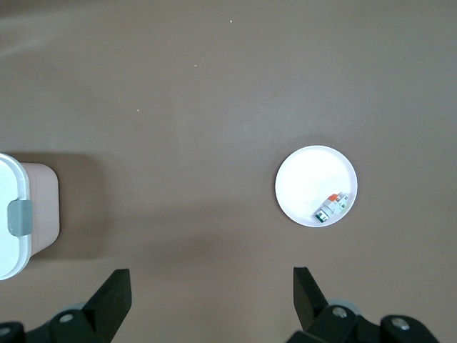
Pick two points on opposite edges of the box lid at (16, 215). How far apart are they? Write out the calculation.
Physical size ≈ 21.0 cm
Edge pixels: (16, 160), (16, 274)
Size in the image = 274 − 160 = 114 px
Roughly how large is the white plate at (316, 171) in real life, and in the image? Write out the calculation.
Physical size ≈ 18.6 cm
Edge pixels: (275, 186), (357, 186)
Size in the image = 357 − 275 = 82 px
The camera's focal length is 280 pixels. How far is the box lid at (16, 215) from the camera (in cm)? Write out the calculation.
Distance from the camera = focal length × physical size / size in the image = 280 × 21.0 / 114 = 51.6 cm
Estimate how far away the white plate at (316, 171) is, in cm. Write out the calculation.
Distance from the camera = focal length × physical size / size in the image = 280 × 18.6 / 82 = 63.5 cm
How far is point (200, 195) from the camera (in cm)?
64.6
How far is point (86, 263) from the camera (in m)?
0.661
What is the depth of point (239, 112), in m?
0.635
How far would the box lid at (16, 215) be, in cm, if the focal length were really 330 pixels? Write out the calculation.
Distance from the camera = focal length × physical size / size in the image = 330 × 21.0 / 114 = 60.8 cm
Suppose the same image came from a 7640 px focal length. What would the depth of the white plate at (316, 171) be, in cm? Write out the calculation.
Distance from the camera = focal length × physical size / size in the image = 7640 × 18.6 / 82 = 1733.0 cm
